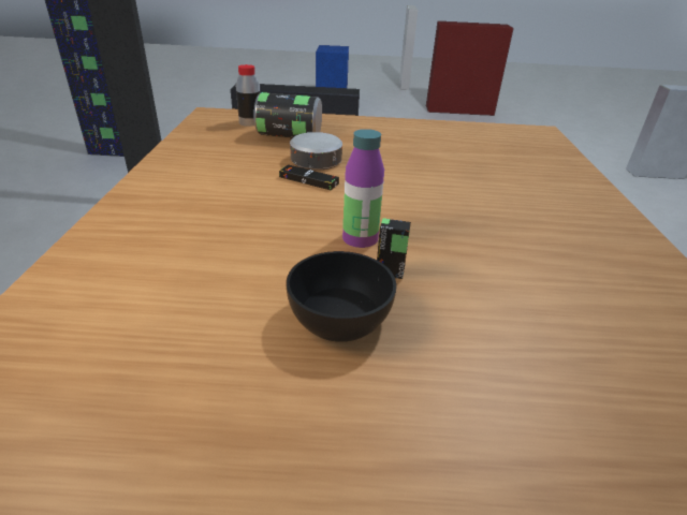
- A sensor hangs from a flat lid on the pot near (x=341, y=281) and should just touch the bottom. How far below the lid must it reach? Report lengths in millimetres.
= 37
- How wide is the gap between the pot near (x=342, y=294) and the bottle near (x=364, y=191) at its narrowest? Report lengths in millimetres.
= 74
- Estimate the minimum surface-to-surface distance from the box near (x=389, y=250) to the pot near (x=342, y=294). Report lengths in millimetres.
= 27
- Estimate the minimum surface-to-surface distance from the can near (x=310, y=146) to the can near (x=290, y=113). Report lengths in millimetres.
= 26
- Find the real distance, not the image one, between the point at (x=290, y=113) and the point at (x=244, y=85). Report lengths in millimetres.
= 125
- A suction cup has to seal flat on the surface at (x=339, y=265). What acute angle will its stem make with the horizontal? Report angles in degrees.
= 11
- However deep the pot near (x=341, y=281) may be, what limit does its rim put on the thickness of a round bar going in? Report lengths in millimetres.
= 96
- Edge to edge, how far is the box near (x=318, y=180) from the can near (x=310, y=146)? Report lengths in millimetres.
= 19
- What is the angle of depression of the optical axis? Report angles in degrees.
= 34
